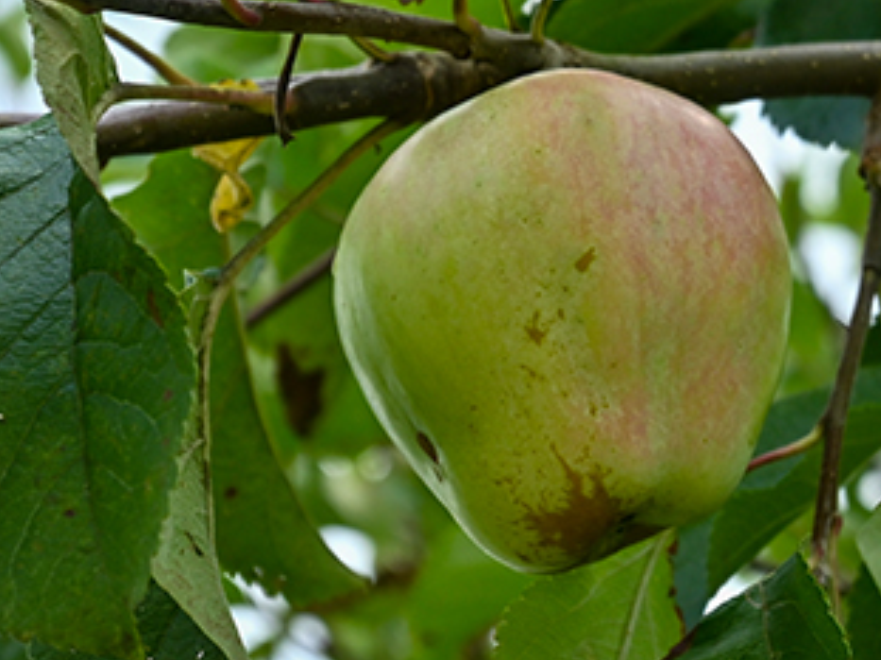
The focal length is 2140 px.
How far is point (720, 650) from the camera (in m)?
0.37
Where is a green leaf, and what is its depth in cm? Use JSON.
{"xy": [12, 383], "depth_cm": 31.9}
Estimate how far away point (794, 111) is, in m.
0.51
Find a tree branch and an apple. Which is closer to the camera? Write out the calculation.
Tree branch: at (443, 86), depth ≈ 38.2 cm
Apple: at (567, 313), depth ≈ 33.1 cm
Depths: 33.1 < 38.2
Closer to the camera: apple
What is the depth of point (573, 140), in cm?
34.2
